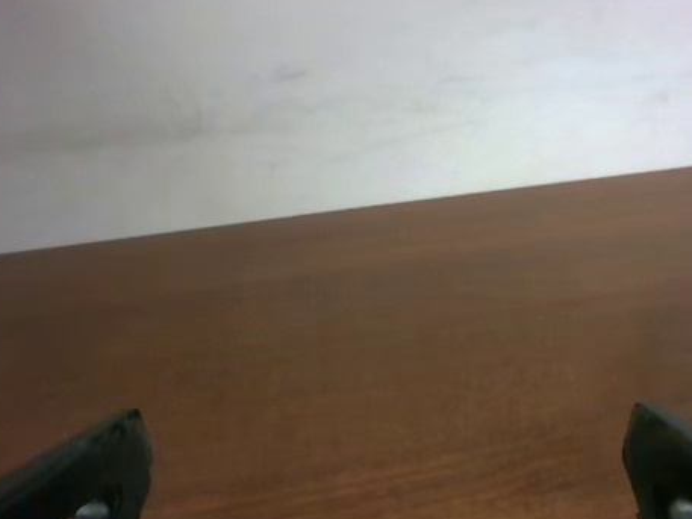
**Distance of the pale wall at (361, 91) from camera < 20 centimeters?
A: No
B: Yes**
A: No

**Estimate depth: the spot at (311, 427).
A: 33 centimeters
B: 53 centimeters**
A: 33 centimeters

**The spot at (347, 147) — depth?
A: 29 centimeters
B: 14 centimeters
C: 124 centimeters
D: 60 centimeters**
D: 60 centimeters

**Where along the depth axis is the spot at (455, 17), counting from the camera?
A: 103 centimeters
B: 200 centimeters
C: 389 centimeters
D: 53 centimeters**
D: 53 centimeters

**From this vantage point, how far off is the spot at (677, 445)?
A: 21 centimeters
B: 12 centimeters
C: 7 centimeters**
C: 7 centimeters

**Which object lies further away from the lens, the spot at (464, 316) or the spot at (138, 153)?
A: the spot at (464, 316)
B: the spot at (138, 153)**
B: the spot at (138, 153)

